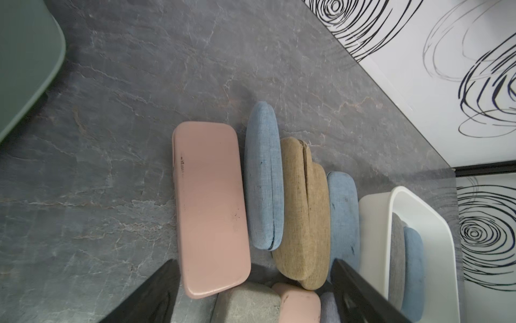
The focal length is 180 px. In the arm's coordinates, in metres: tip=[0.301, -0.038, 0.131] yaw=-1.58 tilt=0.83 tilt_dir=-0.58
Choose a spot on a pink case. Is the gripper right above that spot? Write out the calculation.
Pink case: pixel (210, 206)
Where the gripper would land: (205, 236)
Error right in the image ≈ 0.003 m
Error up in the image ≈ 0.027 m
Image right, in the arm's axes = (cos(yaw), sin(yaw)) = (cos(-1.58), sin(-1.58)) = (-0.009, -1.000)
Image up, in the arm's axes = (-sin(yaw), cos(yaw)) = (1.000, -0.009)
Move = error right × image right + error up × image up = 0.003 × (-0.009, -1.000) + 0.027 × (1.000, -0.009) = (0.027, -0.003) m
New position = tip + move = (0.301, -0.038) + (0.027, -0.003) = (0.328, -0.041) m
Distance to move = √(0.027² + (-0.003)²) = 0.027 m
Lined up (within 0.02 m)? 0.027 ≥ 0.02, so no
